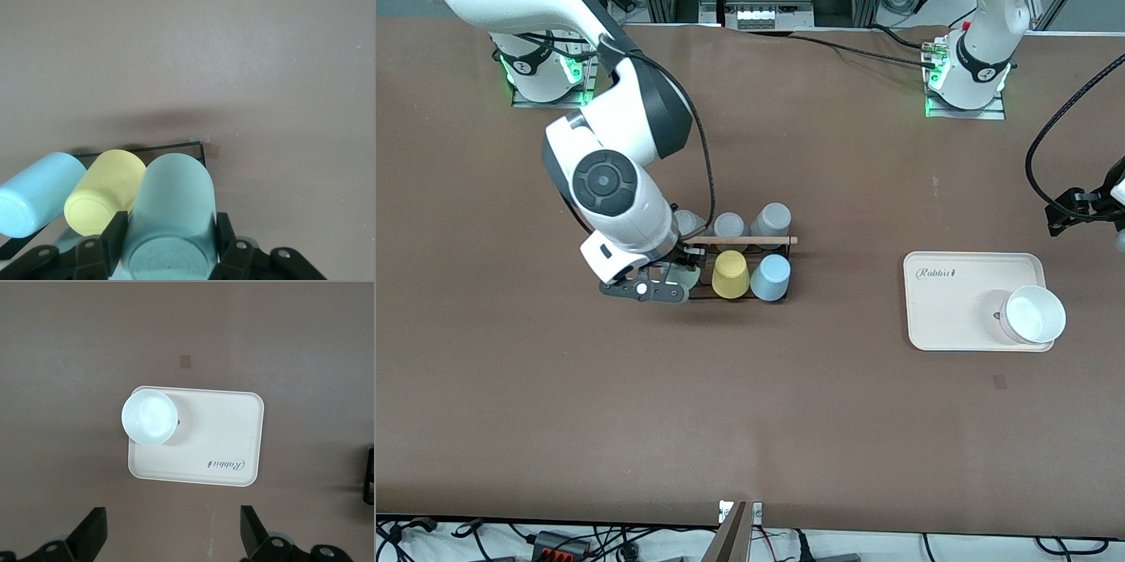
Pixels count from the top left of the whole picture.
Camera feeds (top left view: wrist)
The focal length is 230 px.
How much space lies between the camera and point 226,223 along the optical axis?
0.138 metres

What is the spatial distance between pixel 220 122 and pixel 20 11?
327 millimetres

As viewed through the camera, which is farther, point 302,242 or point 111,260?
point 302,242

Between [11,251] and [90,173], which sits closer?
[90,173]

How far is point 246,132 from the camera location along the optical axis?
352mm

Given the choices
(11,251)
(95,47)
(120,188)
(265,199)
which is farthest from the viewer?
(265,199)

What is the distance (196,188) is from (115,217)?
6.1 centimetres

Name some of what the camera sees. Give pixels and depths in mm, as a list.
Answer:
- mint-green cup [172,198]: 151 mm

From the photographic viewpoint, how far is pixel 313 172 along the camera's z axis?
1.198 feet

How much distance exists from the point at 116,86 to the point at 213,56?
0.151m

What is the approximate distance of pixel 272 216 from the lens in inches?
15.21

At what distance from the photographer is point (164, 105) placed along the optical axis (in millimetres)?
344

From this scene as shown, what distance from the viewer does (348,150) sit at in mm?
355

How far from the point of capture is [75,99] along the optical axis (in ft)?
1.135

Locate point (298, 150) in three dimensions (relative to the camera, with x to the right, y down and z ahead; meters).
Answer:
(0.175, 0.015, 0.357)

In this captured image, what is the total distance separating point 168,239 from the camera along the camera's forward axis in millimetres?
125

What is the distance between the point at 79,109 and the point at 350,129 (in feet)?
1.386

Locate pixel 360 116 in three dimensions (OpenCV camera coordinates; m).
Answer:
(0.263, -0.038, 0.341)
